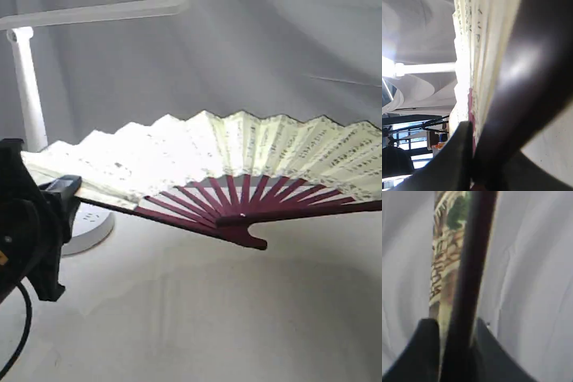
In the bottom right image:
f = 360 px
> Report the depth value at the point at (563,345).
~1.76 m
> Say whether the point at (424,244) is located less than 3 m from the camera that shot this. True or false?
true
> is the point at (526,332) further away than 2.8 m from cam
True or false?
false
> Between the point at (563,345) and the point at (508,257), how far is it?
~0.58 m
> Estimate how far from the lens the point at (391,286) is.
~1.43 m
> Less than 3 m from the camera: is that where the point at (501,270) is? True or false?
true
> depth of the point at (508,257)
~1.41 m
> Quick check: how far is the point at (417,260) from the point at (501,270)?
~0.33 m
